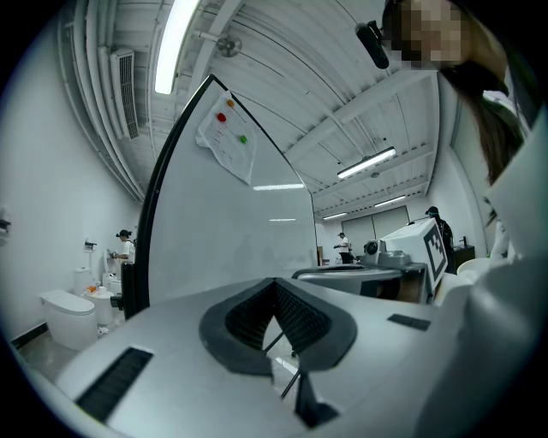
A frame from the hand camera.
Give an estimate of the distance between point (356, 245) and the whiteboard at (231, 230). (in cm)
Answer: Measured point to point, point (356, 245) and the whiteboard at (231, 230) are 520.9 centimetres apart.
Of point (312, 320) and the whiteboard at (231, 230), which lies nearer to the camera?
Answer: Comparing point (312, 320) and the whiteboard at (231, 230), the smaller distance from the camera belongs to point (312, 320).
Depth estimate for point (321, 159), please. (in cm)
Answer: The distance from the camera to point (321, 159) is 238.6 centimetres.
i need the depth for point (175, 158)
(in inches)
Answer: The camera is separated from point (175, 158) by 7.7 inches.
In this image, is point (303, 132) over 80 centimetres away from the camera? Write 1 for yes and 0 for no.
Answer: 1
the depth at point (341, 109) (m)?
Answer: Point (341, 109) appears at a camera distance of 1.307 metres.
